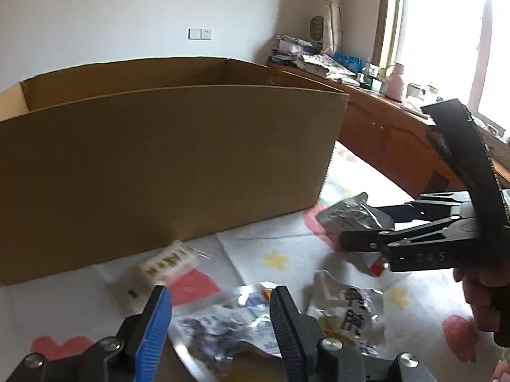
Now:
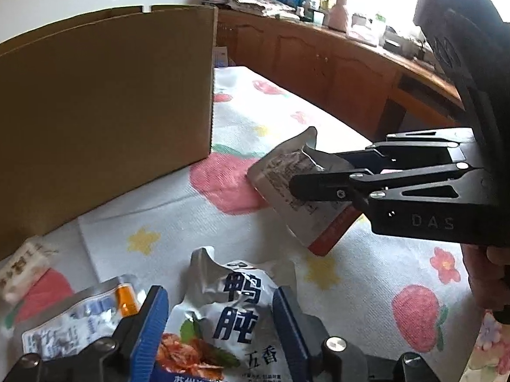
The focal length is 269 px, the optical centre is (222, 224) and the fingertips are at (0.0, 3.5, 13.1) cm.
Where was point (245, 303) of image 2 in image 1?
[359, 308]
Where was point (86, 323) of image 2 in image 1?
[247, 311]
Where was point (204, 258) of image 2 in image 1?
[326, 278]
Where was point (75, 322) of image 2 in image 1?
[232, 310]
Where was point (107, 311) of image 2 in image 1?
[260, 305]
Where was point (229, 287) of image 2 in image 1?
[348, 297]
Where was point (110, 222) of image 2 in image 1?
[247, 242]
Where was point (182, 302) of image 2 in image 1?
[309, 305]
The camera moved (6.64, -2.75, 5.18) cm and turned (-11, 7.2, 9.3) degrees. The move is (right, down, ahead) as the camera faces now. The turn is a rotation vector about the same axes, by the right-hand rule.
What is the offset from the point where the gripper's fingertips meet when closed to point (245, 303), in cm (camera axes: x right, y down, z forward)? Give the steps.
In image 1: (359, 308)
Lens distortion: too large to triangulate
Estimated depth ≈ 11.7 cm
Right of the camera ≈ 1.0 cm
Down from the camera ≈ 3.6 cm
From the fingertips = (right, down, depth) - fingertips = (1.0, 3.6, 11.7) - (0.0, 3.5, 13.1) = (1.0, 0.1, -1.4) cm
Would closing now pinch that exact spot? yes
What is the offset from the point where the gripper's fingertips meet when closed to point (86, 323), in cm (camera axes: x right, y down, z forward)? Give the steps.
In image 1: (247, 311)
Lens distortion: too large to triangulate
Estimated depth ≈ 11.2 cm
Right of the camera ≈ -6.5 cm
Down from the camera ≈ 4.8 cm
From the fingertips = (right, down, depth) - fingertips = (-6.5, 4.8, 11.2) - (0.0, 3.5, 13.1) = (-6.5, 1.3, -1.9) cm
Would closing now pinch that exact spot? no
